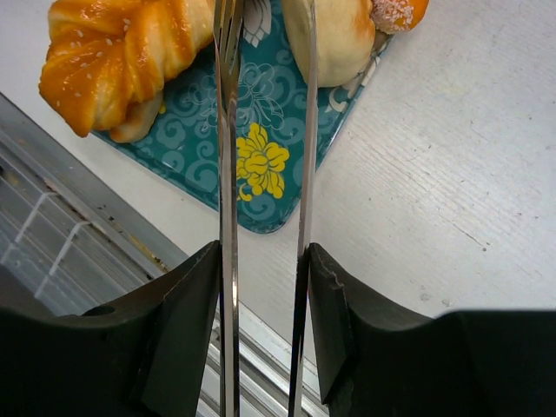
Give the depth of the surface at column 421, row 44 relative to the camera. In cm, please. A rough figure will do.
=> 25 cm
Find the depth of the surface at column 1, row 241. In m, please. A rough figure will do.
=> 0.35 m
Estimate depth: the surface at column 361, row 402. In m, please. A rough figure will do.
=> 0.07 m
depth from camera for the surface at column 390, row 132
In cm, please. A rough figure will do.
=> 26 cm
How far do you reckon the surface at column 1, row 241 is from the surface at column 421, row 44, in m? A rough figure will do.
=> 0.44 m
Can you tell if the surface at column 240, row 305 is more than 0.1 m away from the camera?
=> Yes
